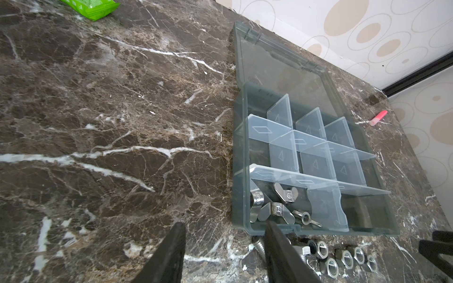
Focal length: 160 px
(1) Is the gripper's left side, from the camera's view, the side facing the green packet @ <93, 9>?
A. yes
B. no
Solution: A.
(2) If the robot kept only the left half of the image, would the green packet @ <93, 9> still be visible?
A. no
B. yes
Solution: B.
